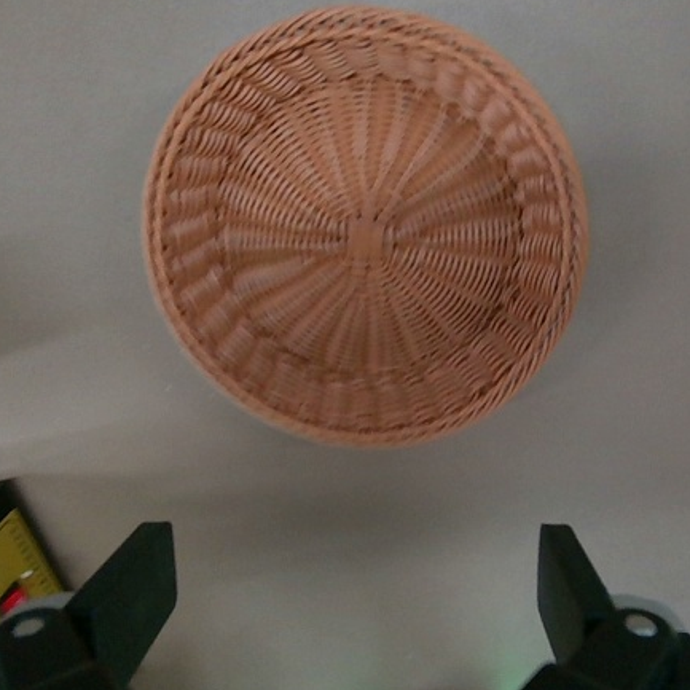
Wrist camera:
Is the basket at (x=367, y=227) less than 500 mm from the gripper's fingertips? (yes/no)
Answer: yes
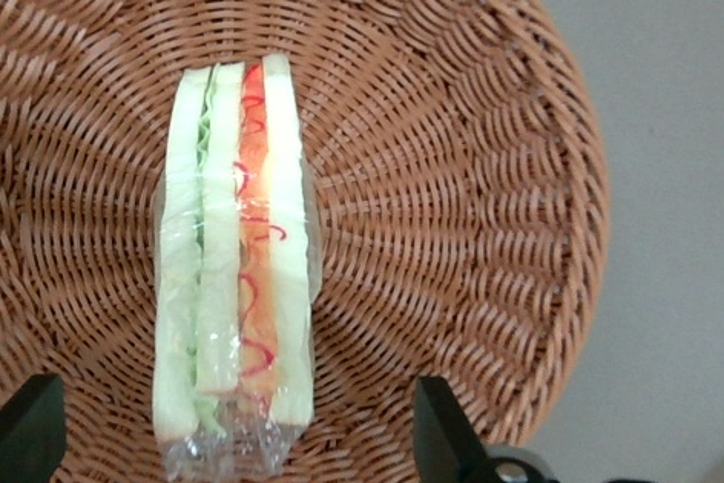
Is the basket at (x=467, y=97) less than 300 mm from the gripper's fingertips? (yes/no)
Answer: yes
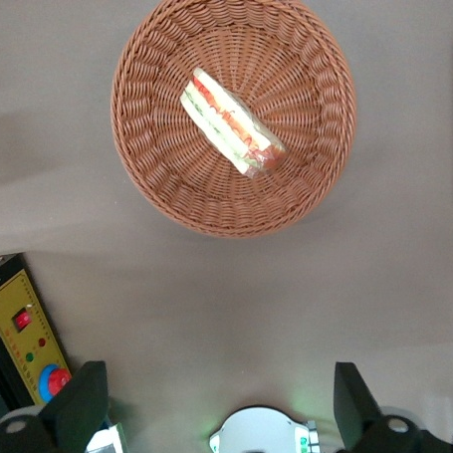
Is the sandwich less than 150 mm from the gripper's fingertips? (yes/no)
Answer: no
